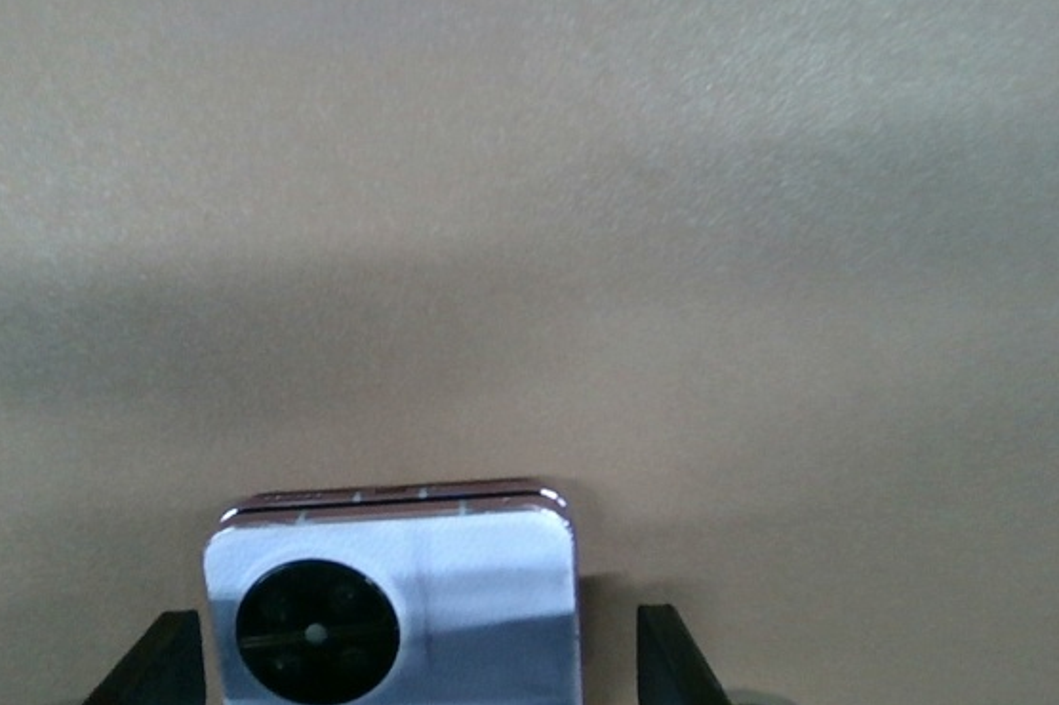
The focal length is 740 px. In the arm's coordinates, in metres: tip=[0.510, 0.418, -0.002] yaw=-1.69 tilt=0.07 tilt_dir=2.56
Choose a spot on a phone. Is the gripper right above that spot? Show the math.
Phone: at (399, 654)
Spot straight below the gripper: (420, 620)
Offset right in the picture ~ -0.003 m
Offset up in the picture ~ 0.005 m (as if seen from straight overhead; perspective puts the point's pixel below the landing spot)
Picture right, in the arm's axes = (cos(yaw), sin(yaw)) = (cos(-1.69), sin(-1.69)) = (-0.119, -0.993)
Picture up, in the arm's axes = (-sin(yaw), cos(yaw)) = (0.993, -0.119)
Move = offset right * picture right + offset up * picture up = -0.003 * (-0.119, -0.993) + 0.005 * (0.993, -0.119) = (0.005, 0.002) m
Goal = tip + move = (0.510, 0.418) + (0.005, 0.002) = (0.515, 0.420) m
Distance to move = sqrt(0.005**2 + 0.002**2) = 0.005 m
Lined up (within 0.02 m)? 0.005 < 0.02, so yes
